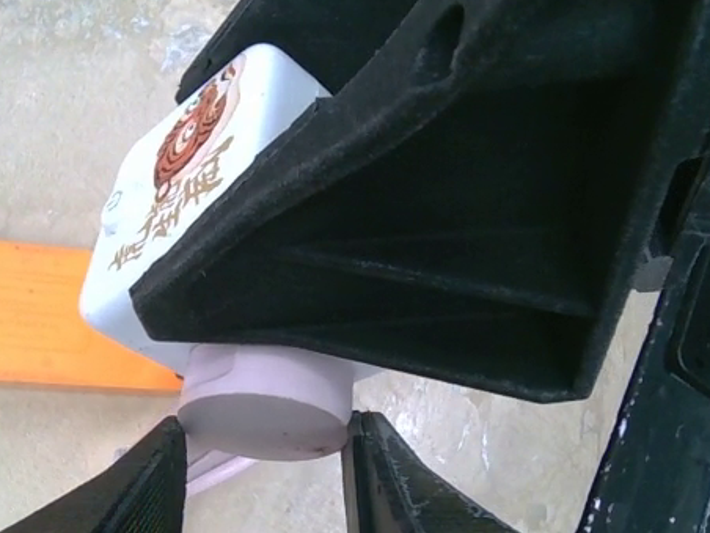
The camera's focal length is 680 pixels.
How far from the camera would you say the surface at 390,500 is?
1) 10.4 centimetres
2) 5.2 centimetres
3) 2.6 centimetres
1
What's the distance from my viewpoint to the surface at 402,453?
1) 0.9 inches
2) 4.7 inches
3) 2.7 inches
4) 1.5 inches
2
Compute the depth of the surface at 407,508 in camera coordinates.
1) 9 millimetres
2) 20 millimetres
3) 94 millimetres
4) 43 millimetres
3
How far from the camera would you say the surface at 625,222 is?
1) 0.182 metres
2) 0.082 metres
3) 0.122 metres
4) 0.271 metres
2
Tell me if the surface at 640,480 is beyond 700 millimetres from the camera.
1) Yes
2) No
2
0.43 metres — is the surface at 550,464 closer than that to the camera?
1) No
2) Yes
2
